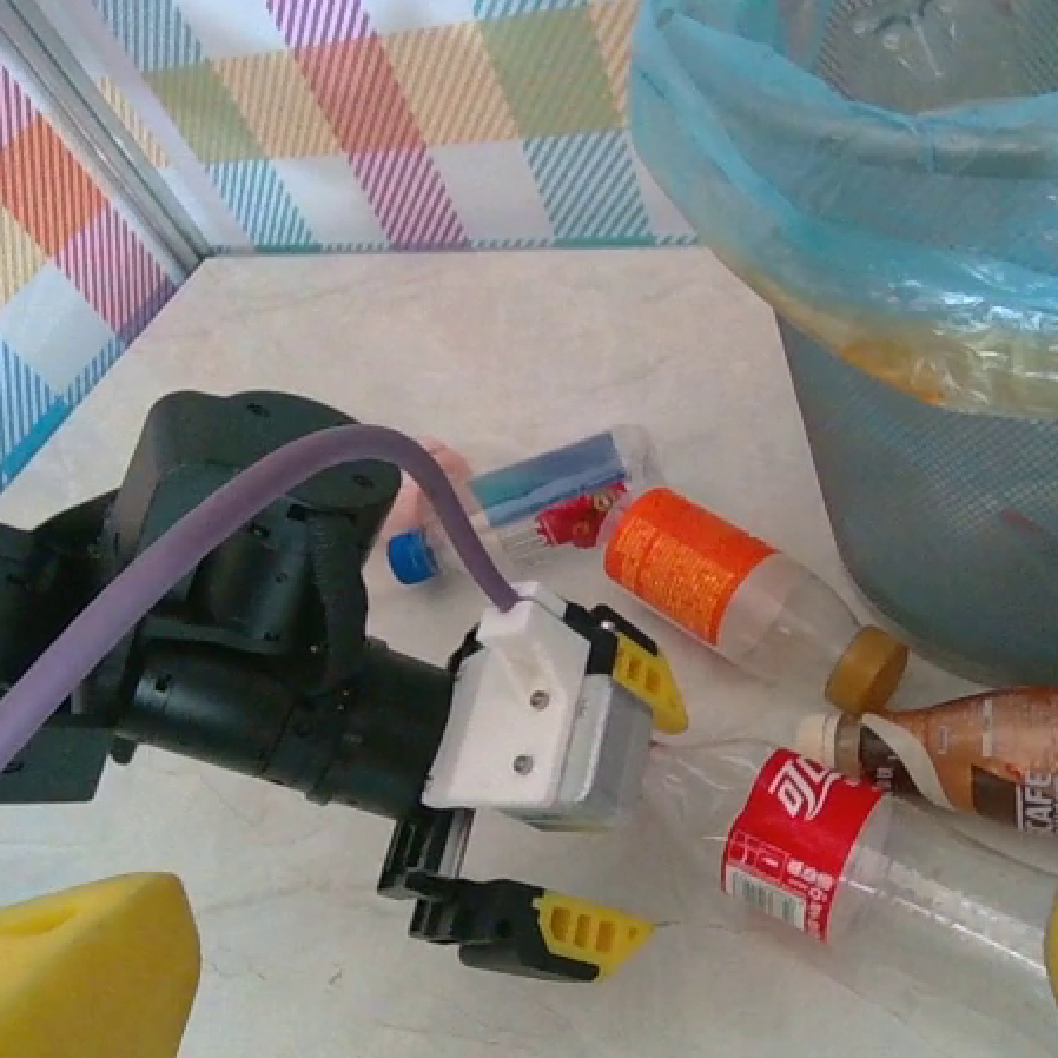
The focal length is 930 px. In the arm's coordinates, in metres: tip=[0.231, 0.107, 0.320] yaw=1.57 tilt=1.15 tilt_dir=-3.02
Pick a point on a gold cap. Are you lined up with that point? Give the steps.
Gold cap: at (868, 672)
Going straight down, the gripper lands: below the image
Gap right in the image: about 0.043 m
Gap up in the image: about 0.184 m
Image right, in the arm's axes = (cos(yaw), sin(yaw)) = (cos(1.57), sin(1.57)) = (0.001, 1.000)
Image up, in the arm's axes = (-sin(yaw), cos(yaw)) = (-1.000, 0.001)
Move = gap right * image right + gap up * image up = 0.043 * (0.001, 1.000) + 0.184 * (-1.000, 0.001) = (-0.184, 0.043) m
New position = tip + move = (0.231, 0.107) + (-0.184, 0.043) = (0.047, 0.150) m
Distance to move = sqrt((-0.184)^2 + 0.043^2) = 0.189 m
Lined up (within 0.02 m)? 0.189 >= 0.02, so no
